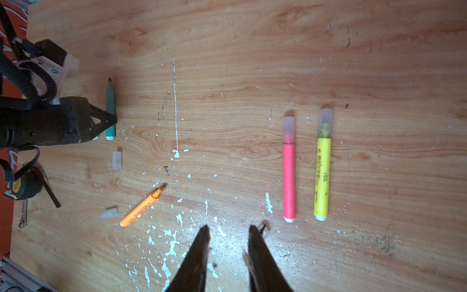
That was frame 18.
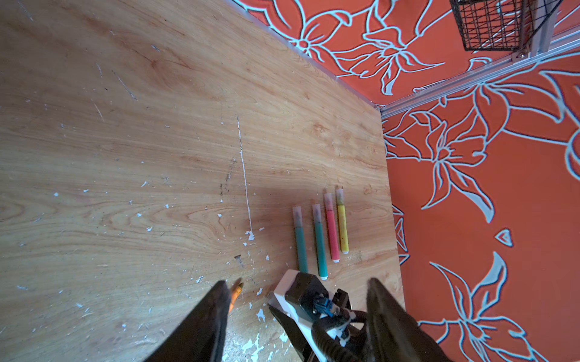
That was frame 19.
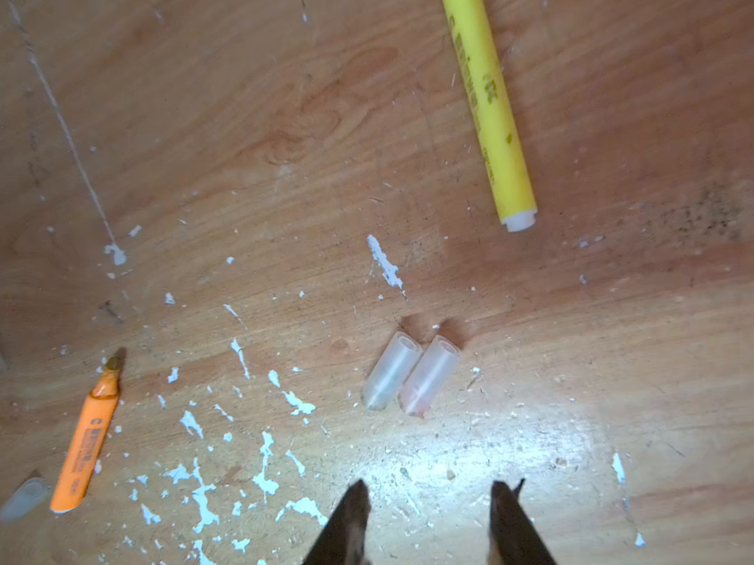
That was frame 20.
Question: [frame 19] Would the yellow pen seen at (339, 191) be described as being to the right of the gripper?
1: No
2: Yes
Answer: 2

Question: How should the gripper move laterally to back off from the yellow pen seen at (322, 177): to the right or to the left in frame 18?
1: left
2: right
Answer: 1

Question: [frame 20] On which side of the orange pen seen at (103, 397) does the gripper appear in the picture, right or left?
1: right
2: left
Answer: 1

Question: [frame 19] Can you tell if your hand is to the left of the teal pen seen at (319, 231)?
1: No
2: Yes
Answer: 2

